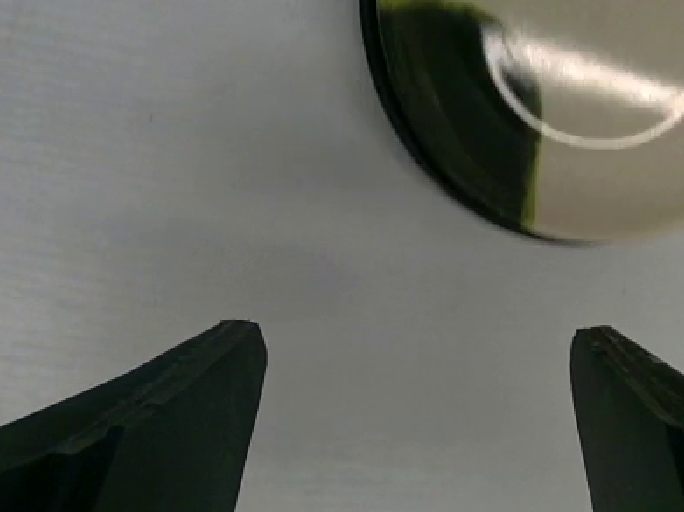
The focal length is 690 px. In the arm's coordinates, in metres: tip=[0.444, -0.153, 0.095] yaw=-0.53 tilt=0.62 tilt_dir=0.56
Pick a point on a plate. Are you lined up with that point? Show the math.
Plate: pixel (611, 16)
Where the gripper would land if lowered straight down: (349, 238)
Error right in the image ~ 0.083 m
Error up in the image ~ 0.066 m
Image right, in the arm's axes = (cos(yaw), sin(yaw)) = (cos(-0.53), sin(-0.53)) = (0.863, -0.506)
Image up, in the arm's axes = (-sin(yaw), cos(yaw)) = (0.506, 0.863)
Move = error right * image right + error up * image up = 0.083 * (0.863, -0.506) + 0.066 * (0.506, 0.863) = (0.105, 0.015) m
Target = tip + move = (0.444, -0.153) + (0.105, 0.015) = (0.549, -0.138) m
Distance to move = sqrt(0.105**2 + 0.015**2) = 0.106 m
Lined up (within 0.02 m)? 0.106 >= 0.02, so no
